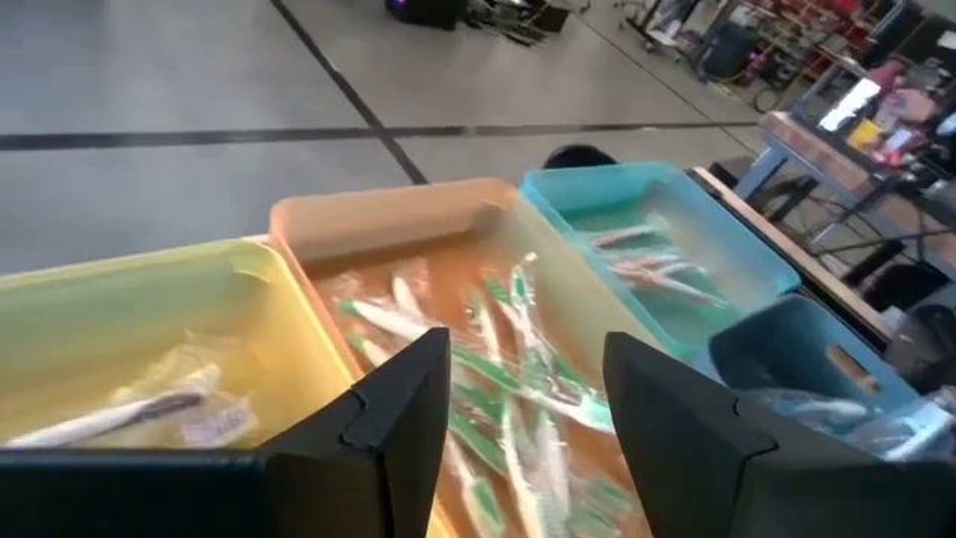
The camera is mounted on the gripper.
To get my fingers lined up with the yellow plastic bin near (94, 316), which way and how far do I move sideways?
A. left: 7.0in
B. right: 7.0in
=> A. left: 7.0in
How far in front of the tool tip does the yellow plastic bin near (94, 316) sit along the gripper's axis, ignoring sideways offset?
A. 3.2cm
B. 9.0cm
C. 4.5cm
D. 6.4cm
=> B. 9.0cm
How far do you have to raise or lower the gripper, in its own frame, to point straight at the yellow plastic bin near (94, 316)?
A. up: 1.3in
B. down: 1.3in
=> B. down: 1.3in
